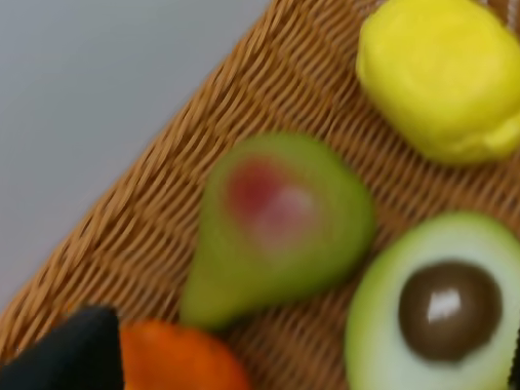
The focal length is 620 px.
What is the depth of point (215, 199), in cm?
22.0
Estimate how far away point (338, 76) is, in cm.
29.0
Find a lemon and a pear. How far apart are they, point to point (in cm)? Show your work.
Lemon: at (446, 75), depth ≈ 22.3 cm
Pear: at (278, 224), depth ≈ 20.9 cm
Gap across the image ≈ 7.9 cm
Depth gap = 22.3 − 20.9 = 1.4 cm
Straight-line distance = √(gap across the image² + depth gap²) = √(7.9² + 1.4²) = 8.0 cm
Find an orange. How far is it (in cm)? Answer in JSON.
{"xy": [180, 374], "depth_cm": 21.1}
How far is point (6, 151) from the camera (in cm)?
21.7
